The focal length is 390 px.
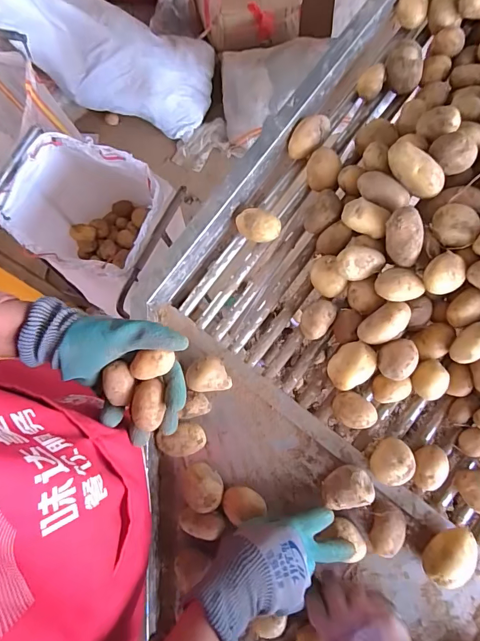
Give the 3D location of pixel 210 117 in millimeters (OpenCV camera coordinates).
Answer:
(-102, -726, 1444)

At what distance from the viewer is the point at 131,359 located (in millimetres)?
403

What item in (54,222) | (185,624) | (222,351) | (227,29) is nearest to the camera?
(185,624)

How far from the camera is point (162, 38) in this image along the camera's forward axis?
53.20 inches

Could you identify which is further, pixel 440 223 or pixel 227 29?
pixel 227 29

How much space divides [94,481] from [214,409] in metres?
0.246

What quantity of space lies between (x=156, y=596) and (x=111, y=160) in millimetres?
662

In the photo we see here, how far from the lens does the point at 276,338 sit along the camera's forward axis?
21.64 inches

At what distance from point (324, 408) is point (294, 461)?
0.266 ft

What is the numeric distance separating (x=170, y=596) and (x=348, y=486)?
0.876 ft

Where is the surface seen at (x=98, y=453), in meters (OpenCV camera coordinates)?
(-0.122, 0.116, 0.340)

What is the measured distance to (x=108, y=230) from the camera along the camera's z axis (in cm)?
93.2

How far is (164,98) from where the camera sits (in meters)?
1.336

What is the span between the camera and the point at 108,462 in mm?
341

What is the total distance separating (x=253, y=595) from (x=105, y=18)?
148.6 centimetres

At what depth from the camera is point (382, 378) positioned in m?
0.492

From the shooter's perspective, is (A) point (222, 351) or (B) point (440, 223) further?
(A) point (222, 351)

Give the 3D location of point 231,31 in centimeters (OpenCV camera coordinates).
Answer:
(-2.5, -100.3, 141.6)

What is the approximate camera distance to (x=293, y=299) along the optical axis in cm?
55.8

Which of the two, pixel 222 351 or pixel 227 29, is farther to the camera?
pixel 227 29

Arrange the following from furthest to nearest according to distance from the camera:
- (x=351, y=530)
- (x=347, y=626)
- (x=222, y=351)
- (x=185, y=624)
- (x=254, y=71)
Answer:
(x=254, y=71)
(x=222, y=351)
(x=351, y=530)
(x=347, y=626)
(x=185, y=624)

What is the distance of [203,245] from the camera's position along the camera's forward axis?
0.562 m

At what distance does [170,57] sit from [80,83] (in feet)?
1.018
